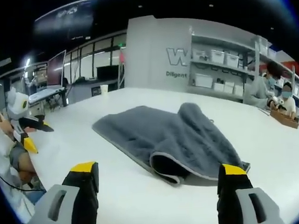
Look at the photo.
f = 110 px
Which is at a greater distance from the camera, point x=86, y=31 or point x=161, y=59?
Point x=161, y=59.
which one is more distant point x=119, y=79 or point x=85, y=90
Point x=119, y=79.
Let me know the depth of point x=86, y=42.
Roughly 3.42 meters.
